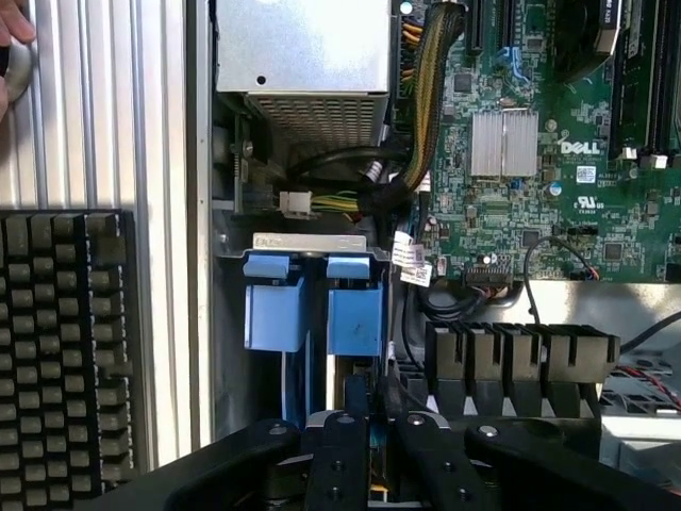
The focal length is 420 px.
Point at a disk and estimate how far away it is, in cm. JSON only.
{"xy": [353, 319], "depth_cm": 16.6}
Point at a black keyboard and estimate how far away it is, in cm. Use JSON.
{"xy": [63, 351], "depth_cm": 30.3}
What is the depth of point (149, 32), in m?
0.320
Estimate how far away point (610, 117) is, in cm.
28.6
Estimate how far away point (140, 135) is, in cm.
32.7
